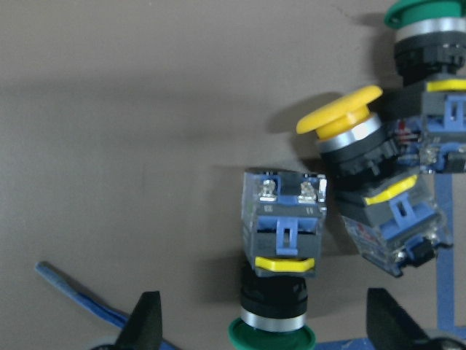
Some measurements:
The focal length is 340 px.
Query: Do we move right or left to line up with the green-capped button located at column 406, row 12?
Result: right
